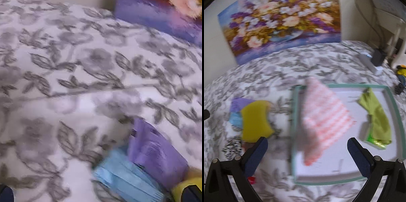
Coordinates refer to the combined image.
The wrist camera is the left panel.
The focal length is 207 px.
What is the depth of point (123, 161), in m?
0.243
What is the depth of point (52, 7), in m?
0.451
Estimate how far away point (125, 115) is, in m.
0.302
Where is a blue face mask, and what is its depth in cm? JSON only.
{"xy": [130, 186], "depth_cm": 22.8}
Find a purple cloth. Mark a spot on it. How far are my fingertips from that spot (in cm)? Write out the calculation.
Where the fingertips would meet: pixel (95, 182), depth ≈ 13.1 cm
Purple cloth: pixel (155, 152), depth ≈ 23.0 cm
Ahead = object depth - fingertip depth = 23.0 - 13.1 = 9.9 cm
Right of the fingertips ≈ 6.9 cm
Down from the fingertips ≈ -0.7 cm
Distance = sqrt(ahead^2 + right^2 + down^2) = sqrt(9.9^2 + 6.9^2 + (-0.7)^2) = 12.1 cm
